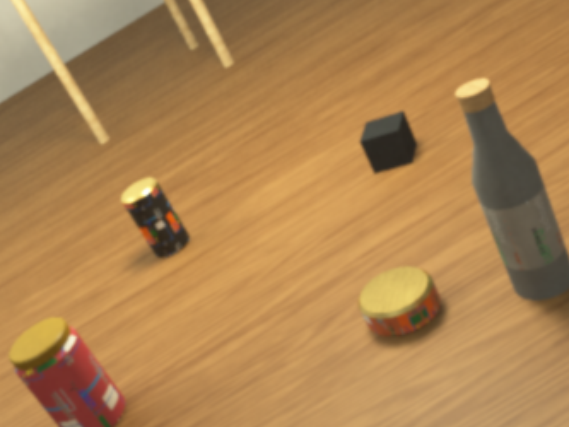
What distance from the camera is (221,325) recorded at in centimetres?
103.5

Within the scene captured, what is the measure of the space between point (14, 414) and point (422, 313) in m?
0.600

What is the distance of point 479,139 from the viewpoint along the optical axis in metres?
0.755

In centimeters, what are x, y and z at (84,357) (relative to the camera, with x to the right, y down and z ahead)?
(-23.9, 17.3, 91.4)

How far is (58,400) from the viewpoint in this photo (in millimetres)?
899

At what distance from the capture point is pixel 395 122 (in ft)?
3.859

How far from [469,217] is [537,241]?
214 millimetres

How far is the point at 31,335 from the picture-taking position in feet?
3.024

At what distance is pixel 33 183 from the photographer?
1.985 m

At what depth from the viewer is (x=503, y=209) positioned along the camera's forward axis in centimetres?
77.4

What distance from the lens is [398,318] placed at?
33.37 inches

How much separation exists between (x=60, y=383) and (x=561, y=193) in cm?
62.5

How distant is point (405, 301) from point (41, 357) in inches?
16.33

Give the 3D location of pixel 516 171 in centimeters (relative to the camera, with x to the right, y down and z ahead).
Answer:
(21.1, -3.8, 75.7)

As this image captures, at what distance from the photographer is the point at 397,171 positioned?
46.37 inches

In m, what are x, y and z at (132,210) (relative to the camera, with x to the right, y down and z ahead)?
(-0.241, -0.005, 1.229)

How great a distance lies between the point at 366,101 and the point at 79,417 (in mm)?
796
